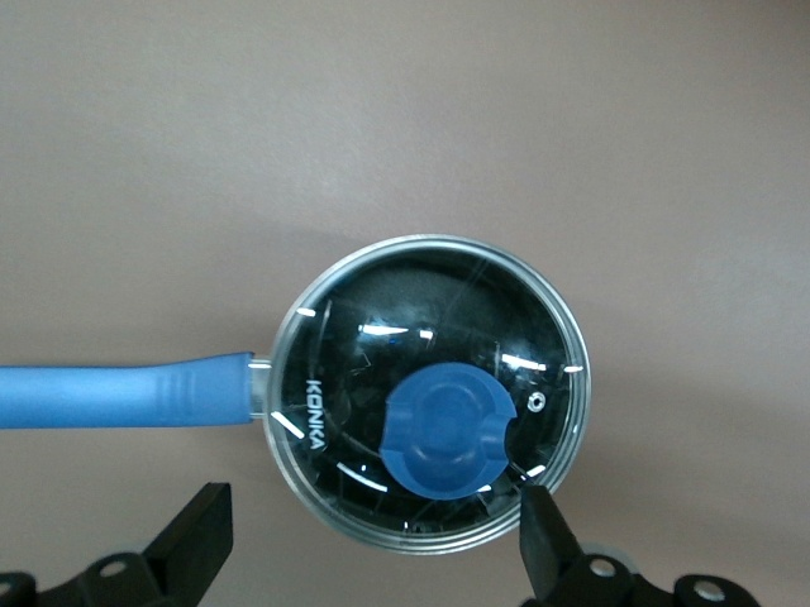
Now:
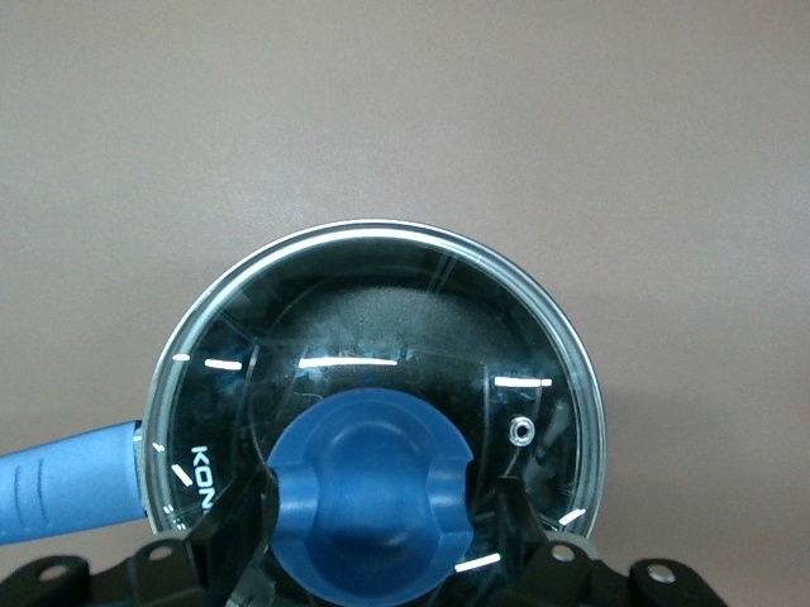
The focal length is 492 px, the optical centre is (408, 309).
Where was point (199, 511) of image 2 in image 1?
[305, 424]
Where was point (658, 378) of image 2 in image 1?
[618, 372]
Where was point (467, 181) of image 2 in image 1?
[508, 198]
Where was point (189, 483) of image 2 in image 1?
[300, 404]
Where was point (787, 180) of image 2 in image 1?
[742, 240]
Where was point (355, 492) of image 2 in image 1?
[435, 426]
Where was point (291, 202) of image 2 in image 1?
[368, 190]
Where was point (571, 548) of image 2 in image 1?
on the gripper
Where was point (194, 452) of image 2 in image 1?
[308, 383]
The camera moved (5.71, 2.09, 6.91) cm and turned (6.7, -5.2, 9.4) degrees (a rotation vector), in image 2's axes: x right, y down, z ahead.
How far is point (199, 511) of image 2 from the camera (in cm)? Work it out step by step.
Same point in image 1: (305, 424)
Lens distortion: small
Without the rotation = (305, 424) rotated by (-6.7, 5.2, -9.4) degrees = (373, 497)
Disparity in x = 373 - 199 = 174 px
Pixels from centre = 373 - 408 = -35 px
Depth = (focal length * move right - pixels from centre * move ahead) / disparity = (492 * 5.71 - (-35) * 6.91) / 174 = (2809.32 - (-241.85)) / 174 = 3051.17 / 174 = 17.5 cm
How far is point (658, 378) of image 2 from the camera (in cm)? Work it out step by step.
Same point in image 1: (618, 372)
Lens distortion: small
Without the rotation = (618, 372) rotated by (-6.7, 5.2, -9.4) degrees = (690, 394)
Disparity in x = 690 - 658 = 32 px
Pixels from centre = 690 - 408 = 282 px
Depth = (focal length * move right - pixels from centre * move ahead) / disparity = (492 * 5.71 - 282 * 6.91) / 32 = (2809.32 - 1948.62) / 32 = 860.7 / 32 = 26.9 cm
